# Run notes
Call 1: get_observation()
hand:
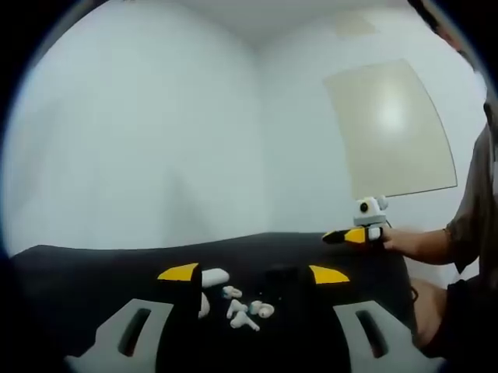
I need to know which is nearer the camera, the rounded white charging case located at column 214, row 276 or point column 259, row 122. the rounded white charging case located at column 214, row 276
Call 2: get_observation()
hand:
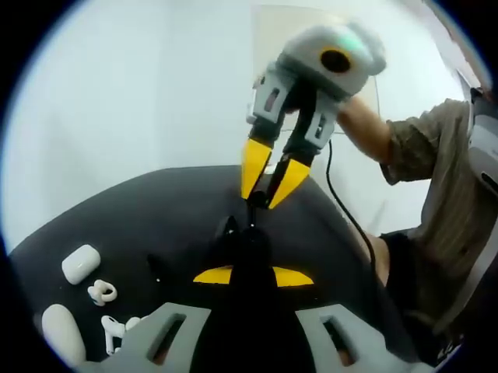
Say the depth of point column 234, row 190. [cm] 36.1 centimetres
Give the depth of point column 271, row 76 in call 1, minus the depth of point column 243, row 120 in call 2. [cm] 38.4 centimetres
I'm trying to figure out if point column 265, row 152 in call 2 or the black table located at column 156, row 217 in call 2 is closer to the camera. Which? point column 265, row 152 in call 2
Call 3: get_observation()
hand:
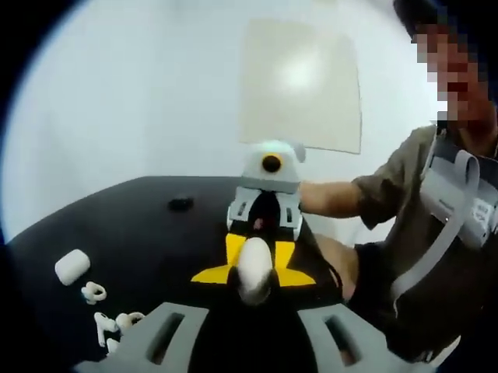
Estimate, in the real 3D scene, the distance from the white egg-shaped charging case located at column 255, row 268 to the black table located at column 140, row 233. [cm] 21.0 centimetres
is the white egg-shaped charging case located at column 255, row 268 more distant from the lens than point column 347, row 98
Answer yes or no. no
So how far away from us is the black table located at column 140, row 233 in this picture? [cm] 20.9 centimetres
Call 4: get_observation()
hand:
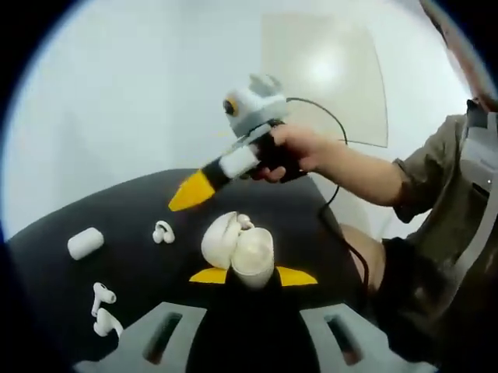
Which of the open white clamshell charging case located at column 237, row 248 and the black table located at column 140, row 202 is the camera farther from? the black table
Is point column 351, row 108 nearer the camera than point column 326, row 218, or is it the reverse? point column 326, row 218
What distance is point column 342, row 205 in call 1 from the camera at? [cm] 72.4 centimetres
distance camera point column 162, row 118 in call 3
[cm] 66.8 centimetres
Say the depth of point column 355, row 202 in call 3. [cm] 30.1 centimetres
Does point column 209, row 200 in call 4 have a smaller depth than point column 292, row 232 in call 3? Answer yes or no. no
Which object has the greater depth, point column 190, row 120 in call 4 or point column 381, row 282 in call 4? point column 190, row 120 in call 4
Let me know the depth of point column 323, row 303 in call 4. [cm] 5.8 centimetres
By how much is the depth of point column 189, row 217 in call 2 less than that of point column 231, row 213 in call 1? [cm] 58.6 centimetres
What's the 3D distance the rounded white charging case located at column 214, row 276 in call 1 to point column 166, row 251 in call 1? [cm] 31.6 centimetres
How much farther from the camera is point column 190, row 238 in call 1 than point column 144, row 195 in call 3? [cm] 23.6 centimetres
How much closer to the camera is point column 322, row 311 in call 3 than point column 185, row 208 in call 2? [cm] 21.5 centimetres
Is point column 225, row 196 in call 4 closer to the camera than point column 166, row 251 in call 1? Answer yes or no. yes
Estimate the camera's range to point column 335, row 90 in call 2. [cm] 11.6 centimetres
